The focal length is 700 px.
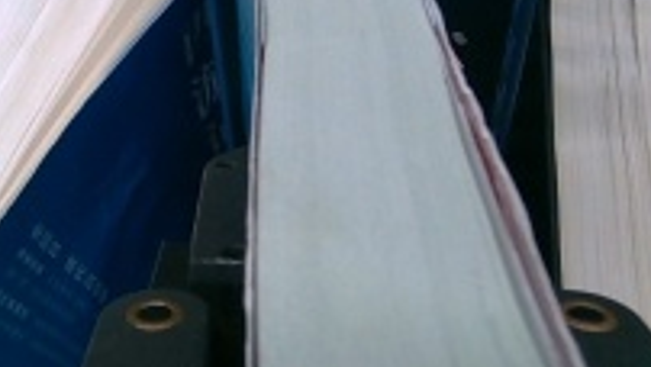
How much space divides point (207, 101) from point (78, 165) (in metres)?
0.078

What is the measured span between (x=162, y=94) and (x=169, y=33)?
1.00 inches

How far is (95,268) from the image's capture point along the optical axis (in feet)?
0.716

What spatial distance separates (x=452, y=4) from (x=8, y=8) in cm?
17.8

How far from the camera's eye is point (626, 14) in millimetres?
220

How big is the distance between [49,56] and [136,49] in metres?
0.024

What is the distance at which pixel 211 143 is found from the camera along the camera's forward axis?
27.8 cm

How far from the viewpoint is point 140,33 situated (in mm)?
189

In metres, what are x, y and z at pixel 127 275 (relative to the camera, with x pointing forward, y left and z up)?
(0.240, 0.069, -0.032)

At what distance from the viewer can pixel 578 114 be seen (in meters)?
0.204

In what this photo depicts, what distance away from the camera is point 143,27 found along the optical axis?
0.189 meters

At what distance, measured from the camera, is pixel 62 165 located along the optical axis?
7.17 inches

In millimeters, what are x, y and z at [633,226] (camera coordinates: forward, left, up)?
(187, -78, -11)

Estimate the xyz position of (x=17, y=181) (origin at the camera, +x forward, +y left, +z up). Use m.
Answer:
(0.168, 0.077, 0.000)

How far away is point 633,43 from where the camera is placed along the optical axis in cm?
21.4

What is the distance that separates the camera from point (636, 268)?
0.181m
